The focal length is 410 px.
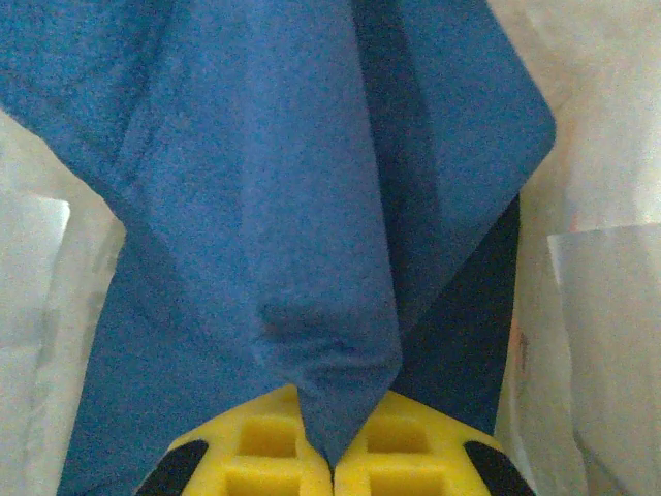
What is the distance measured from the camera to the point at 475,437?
0.065 metres

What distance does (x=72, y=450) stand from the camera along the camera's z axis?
11.7 cm

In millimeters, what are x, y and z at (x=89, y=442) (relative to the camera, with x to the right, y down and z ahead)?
(-72, 58, 117)

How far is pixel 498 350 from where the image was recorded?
0.357ft

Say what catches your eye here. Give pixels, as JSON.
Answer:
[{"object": "blue napkin", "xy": [310, 207]}]

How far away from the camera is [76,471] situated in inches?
4.59

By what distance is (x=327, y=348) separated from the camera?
64 millimetres

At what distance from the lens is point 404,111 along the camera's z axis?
7.7 centimetres

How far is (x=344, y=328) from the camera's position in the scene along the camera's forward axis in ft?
0.209

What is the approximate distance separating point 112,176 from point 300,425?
6.9 cm

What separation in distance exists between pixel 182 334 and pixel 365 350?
0.067 m

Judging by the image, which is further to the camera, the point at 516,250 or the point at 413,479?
the point at 516,250

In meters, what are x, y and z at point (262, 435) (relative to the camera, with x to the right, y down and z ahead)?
(-0.013, 0.034, 0.072)

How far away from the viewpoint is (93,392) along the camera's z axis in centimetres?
11.6

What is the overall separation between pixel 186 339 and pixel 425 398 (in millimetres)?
68

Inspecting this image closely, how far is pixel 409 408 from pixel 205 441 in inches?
1.42

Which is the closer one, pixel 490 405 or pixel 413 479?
pixel 413 479
